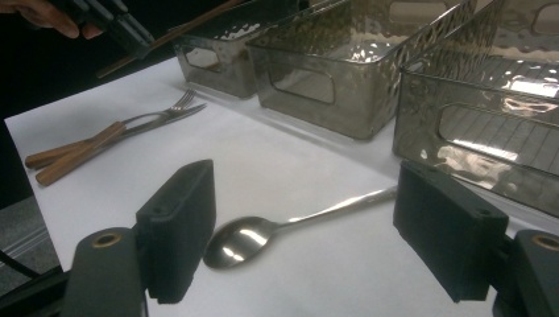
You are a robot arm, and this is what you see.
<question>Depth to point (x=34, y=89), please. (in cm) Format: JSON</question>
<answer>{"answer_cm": 77.0}</answer>
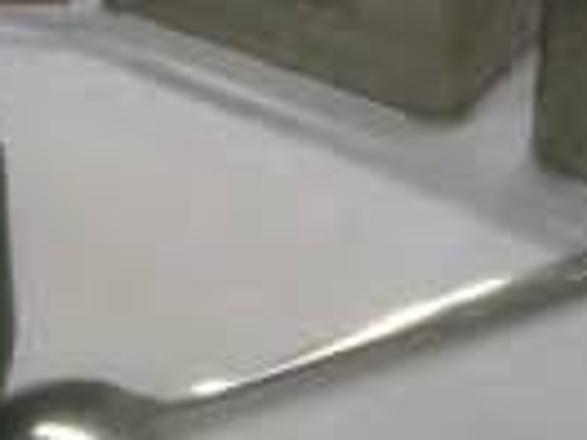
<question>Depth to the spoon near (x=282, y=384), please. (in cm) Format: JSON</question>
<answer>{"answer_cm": 21.6}</answer>
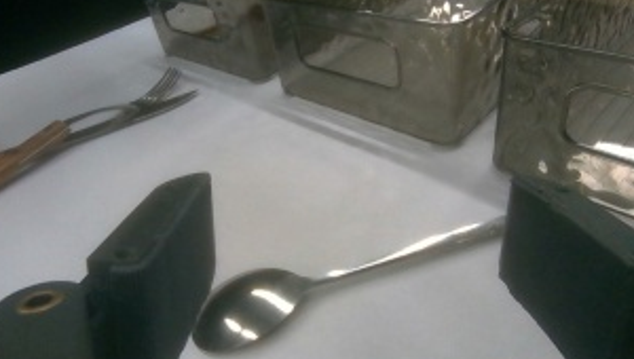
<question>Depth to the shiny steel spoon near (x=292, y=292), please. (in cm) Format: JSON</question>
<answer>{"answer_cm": 20.6}</answer>
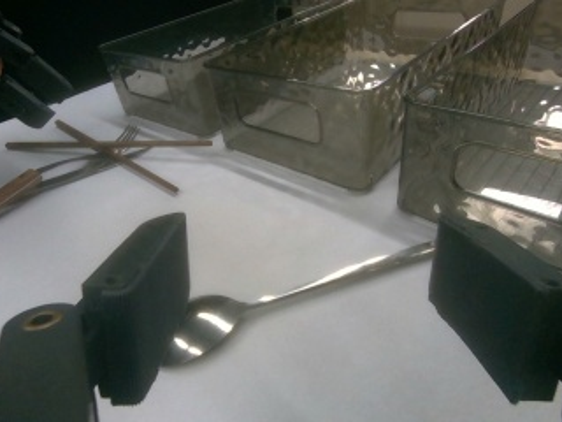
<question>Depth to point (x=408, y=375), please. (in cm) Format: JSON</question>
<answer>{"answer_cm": 16.8}</answer>
